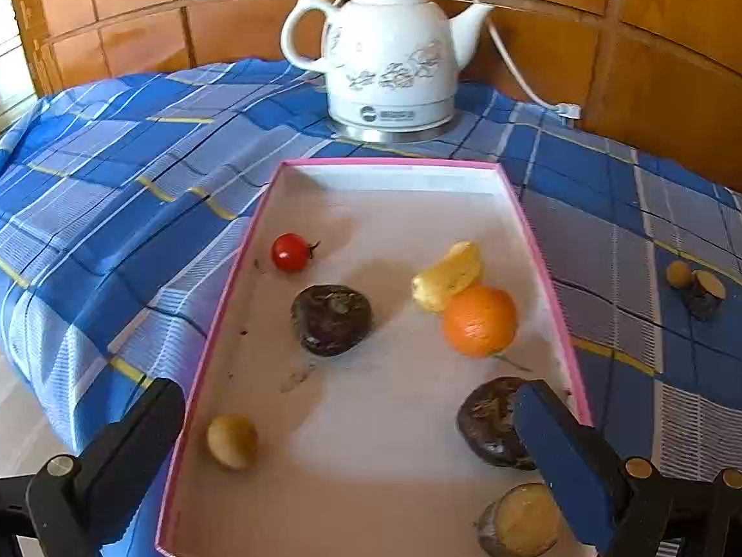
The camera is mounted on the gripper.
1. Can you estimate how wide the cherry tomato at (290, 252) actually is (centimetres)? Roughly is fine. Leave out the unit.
3
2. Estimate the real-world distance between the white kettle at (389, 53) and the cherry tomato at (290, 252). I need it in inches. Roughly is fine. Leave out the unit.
9
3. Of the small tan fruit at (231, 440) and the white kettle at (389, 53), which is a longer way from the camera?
white kettle
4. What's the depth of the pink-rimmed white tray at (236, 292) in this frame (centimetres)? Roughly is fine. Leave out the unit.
23
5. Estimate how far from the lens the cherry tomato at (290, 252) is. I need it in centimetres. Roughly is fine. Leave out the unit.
25
